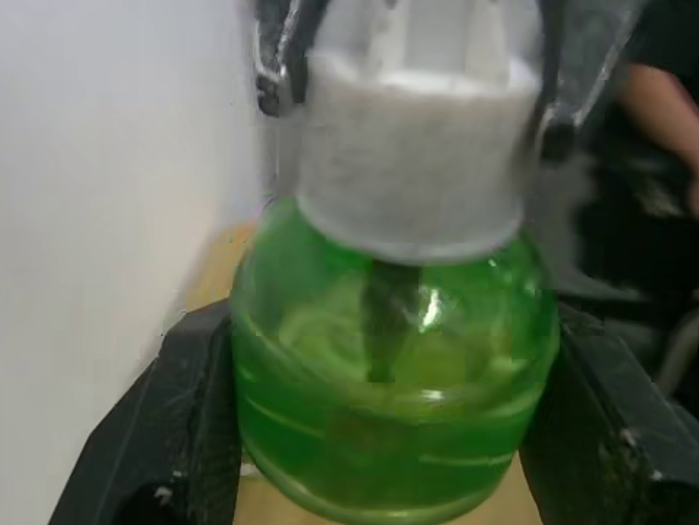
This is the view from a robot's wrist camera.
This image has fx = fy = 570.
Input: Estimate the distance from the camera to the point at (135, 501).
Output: 0.056 m
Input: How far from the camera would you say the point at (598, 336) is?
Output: 0.072 m
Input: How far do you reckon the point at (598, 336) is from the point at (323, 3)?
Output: 0.051 m
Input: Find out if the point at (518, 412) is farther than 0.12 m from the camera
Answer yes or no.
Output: no
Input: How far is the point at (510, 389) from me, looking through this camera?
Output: 0.067 m
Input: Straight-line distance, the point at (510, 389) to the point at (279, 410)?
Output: 0.027 m
